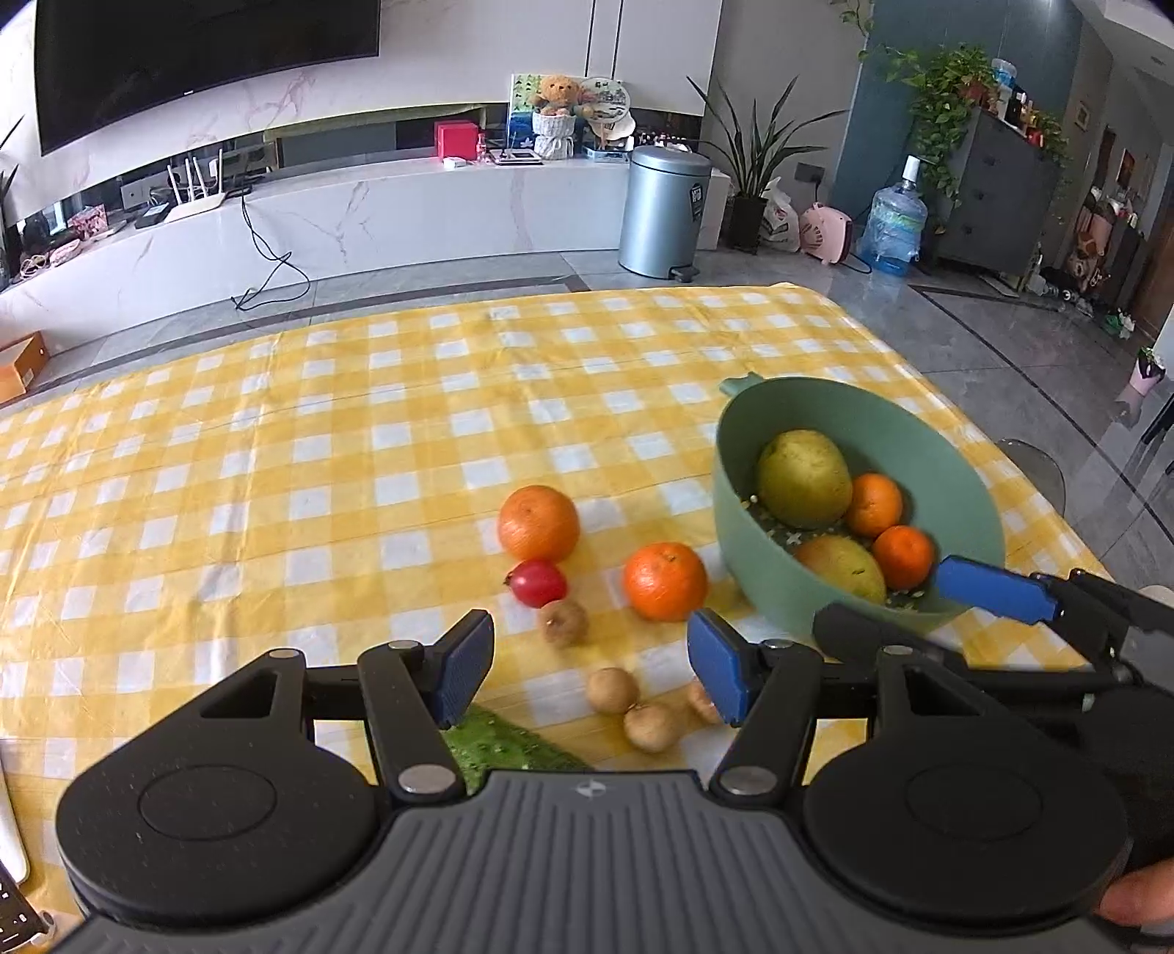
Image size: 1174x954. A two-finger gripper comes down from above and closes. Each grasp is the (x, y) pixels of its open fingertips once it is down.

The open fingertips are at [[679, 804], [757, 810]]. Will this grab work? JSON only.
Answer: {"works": false, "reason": "misses"}

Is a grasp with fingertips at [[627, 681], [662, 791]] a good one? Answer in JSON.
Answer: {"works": false, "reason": "blocked"}

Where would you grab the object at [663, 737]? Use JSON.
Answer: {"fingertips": [[610, 730], [689, 735]]}

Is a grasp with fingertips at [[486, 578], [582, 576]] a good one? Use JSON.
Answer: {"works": true}

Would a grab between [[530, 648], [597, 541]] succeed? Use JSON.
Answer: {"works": true}

